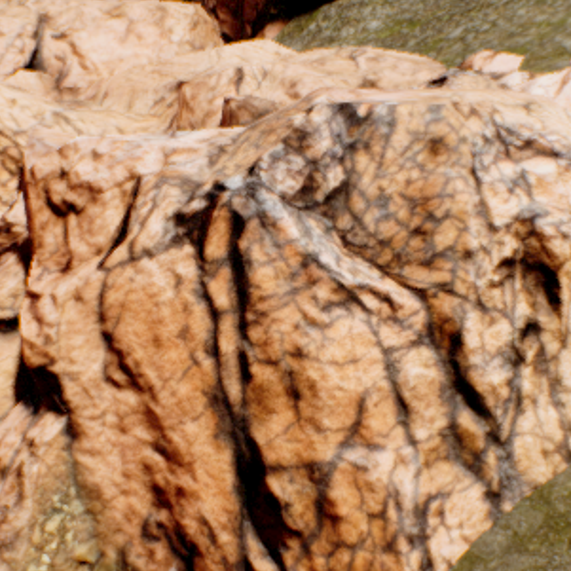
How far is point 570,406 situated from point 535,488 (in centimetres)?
168

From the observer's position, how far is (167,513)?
12699 millimetres

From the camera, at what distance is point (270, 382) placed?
1140cm

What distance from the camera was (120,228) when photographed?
14.1 meters

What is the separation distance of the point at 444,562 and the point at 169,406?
19.8ft

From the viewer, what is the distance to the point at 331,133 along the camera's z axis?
42.5ft

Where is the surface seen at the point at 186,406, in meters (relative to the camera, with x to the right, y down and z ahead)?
(-1.99, 2.47, 12.32)

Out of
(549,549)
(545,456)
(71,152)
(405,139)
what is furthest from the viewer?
(71,152)

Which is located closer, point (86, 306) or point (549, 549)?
point (549, 549)

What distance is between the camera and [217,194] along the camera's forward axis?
12.6 metres

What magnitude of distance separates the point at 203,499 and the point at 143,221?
6.10m

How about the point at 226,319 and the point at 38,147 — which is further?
the point at 38,147

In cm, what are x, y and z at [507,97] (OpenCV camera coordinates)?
(507, -427, 1382)

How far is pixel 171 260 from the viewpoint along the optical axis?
12699mm

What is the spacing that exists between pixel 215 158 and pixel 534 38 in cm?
2111

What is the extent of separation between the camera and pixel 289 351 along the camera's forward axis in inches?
443

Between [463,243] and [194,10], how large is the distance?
39.3 meters

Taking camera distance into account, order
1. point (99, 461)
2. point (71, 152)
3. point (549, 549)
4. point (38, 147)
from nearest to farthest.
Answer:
point (549, 549), point (99, 461), point (71, 152), point (38, 147)

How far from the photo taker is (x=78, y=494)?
1329 centimetres

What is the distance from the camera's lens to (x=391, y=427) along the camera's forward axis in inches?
421

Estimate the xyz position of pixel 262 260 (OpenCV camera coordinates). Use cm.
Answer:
(-42, -46, 1151)

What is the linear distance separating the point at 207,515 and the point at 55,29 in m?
40.6
